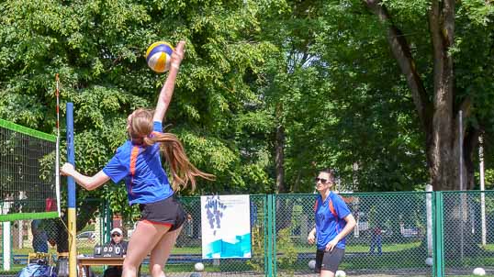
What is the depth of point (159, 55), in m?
7.088
